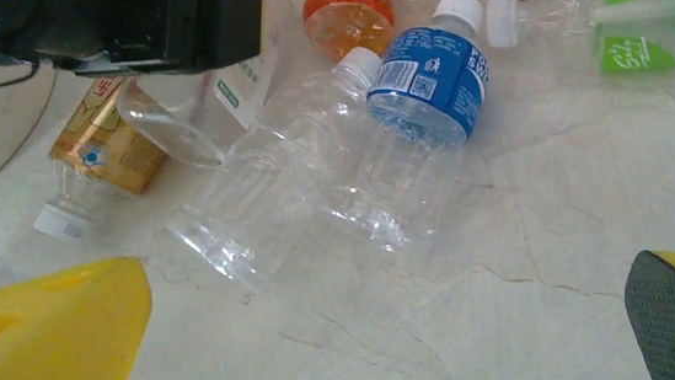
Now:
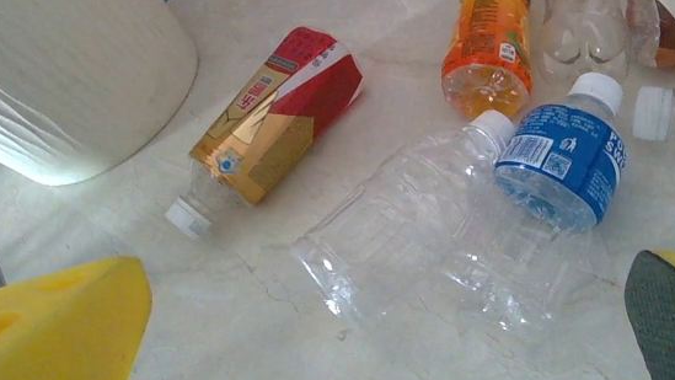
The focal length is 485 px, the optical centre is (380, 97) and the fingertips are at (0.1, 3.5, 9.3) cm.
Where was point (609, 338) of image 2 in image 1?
[492, 237]
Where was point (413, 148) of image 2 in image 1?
[282, 96]
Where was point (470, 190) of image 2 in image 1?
[342, 125]
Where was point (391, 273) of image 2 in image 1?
[276, 224]
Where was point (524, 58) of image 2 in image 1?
out of view
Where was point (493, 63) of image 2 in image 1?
out of view
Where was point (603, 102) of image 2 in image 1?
[464, 20]
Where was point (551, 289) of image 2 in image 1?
[430, 205]
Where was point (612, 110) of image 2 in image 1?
[474, 26]
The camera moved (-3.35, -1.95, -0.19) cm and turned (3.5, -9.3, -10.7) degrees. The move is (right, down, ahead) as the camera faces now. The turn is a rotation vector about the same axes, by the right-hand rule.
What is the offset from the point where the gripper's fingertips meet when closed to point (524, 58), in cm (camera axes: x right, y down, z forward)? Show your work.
Same point in image 1: out of view, so can't triangulate
Estimated depth ≈ 33.4 cm
Right of the camera = (x − centre x) × depth ÷ focal length = (524 − 380) × 33.4 ÷ 485 = 9.9 cm
Down from the camera = (y − centre y) × depth ÷ focal length = (58 − 97) × 33.4 ÷ 485 = -2.7 cm
From the fingertips = (right, down, depth) − fingertips = (9.9, -2.7, 33.4) − (0.1, 3.5, 9.3) = (9.8, -6.2, 24.1) cm
Between the fingers? no
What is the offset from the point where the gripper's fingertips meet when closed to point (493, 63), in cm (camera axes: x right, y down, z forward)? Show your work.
Same point in image 1: out of view, so can't triangulate
Estimated depth ≈ 31.8 cm
Right of the camera = (x − centre x) × depth ÷ focal length = (493 − 380) × 31.8 ÷ 485 = 7.4 cm
Down from the camera = (y − centre y) × depth ÷ focal length = (63 − 97) × 31.8 ÷ 485 = -2.2 cm
From the fingertips = (right, down, depth) − fingertips = (7.4, -2.2, 31.8) − (0.1, 3.5, 9.3) = (7.3, -5.7, 22.5) cm
Between the fingers? no
